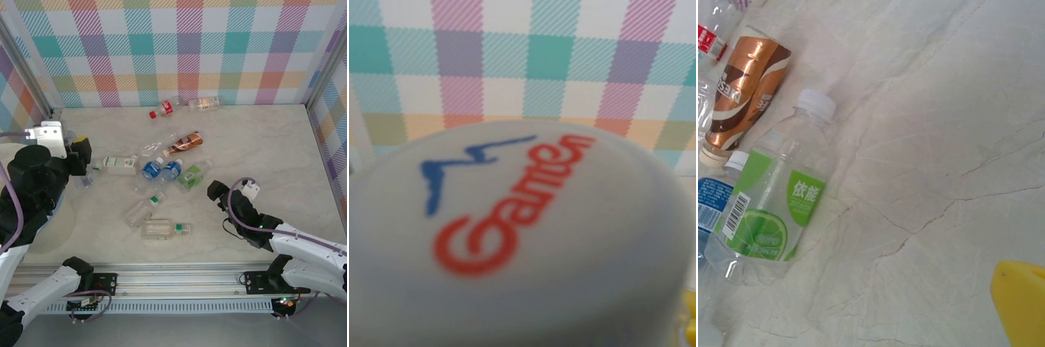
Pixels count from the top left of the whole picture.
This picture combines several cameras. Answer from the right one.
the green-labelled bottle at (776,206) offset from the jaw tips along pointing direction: 0.117 meters
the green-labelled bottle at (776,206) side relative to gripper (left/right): left
